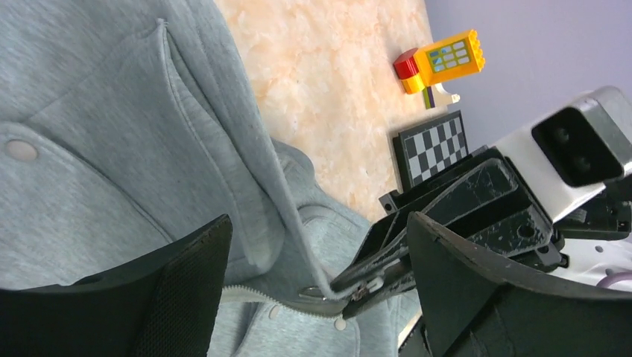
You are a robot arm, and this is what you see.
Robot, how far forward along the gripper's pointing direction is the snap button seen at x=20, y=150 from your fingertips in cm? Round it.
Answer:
6 centimetres or so.
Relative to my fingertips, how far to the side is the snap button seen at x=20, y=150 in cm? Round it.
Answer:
Probably 19 centimetres left.
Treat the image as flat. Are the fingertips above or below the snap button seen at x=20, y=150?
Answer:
In the image, the fingertips are below the snap button seen at x=20, y=150.
